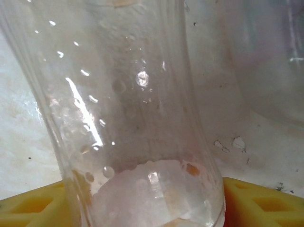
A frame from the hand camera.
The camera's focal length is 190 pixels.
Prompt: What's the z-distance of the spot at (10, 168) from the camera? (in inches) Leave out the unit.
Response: 4.6

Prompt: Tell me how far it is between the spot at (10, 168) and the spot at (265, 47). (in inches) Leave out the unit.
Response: 6.4

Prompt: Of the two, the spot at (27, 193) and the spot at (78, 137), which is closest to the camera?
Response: spot at (27, 193)

